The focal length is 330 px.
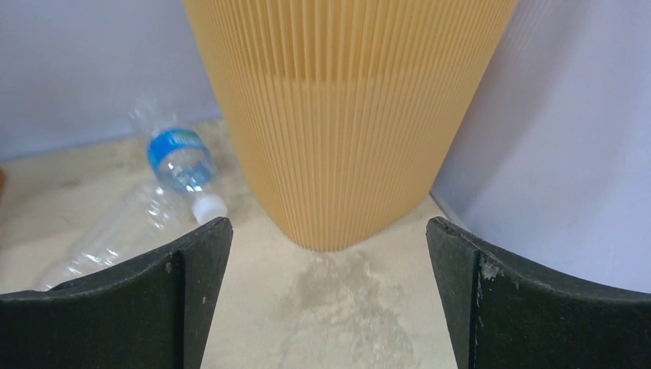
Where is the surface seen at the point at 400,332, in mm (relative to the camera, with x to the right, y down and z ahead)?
(60, 125, 288)

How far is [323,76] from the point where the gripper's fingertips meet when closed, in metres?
0.086

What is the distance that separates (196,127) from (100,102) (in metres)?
0.122

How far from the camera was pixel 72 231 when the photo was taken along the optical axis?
0.353 meters

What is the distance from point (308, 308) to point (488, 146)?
0.257m

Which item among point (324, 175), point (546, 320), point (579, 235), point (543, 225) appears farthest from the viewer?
point (543, 225)

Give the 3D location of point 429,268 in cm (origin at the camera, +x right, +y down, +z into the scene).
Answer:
(9.8, 7.9, 33.1)

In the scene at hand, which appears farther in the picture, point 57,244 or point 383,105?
point 57,244

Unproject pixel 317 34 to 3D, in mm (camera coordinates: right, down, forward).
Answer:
(-7, -76, 163)

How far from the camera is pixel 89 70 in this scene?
40.3 cm

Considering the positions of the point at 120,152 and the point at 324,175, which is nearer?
the point at 324,175

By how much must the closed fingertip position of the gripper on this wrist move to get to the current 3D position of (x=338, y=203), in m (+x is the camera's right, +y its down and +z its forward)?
(0.008, -0.004, 0.133)

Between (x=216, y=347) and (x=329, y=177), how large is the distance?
0.565ft

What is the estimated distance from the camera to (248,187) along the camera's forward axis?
39.9 centimetres

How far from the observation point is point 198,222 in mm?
358

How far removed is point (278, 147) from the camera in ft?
0.805

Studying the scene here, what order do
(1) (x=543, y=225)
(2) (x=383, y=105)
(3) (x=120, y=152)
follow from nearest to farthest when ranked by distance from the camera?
(2) (x=383, y=105), (1) (x=543, y=225), (3) (x=120, y=152)

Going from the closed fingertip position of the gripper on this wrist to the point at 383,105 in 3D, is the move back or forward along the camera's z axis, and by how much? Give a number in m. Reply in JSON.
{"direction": "forward", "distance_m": 0.060}

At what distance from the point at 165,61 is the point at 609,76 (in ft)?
1.536

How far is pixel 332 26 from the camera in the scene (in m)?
0.160

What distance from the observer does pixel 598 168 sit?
0.260 metres

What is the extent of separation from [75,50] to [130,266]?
42.5 centimetres

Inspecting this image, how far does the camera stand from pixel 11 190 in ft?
1.275

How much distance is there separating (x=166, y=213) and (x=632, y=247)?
421 millimetres

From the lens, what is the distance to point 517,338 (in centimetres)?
7.9

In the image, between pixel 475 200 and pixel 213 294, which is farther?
pixel 475 200

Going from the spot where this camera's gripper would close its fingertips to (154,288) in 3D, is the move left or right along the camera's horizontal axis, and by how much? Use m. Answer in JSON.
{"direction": "left", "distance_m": 0.045}
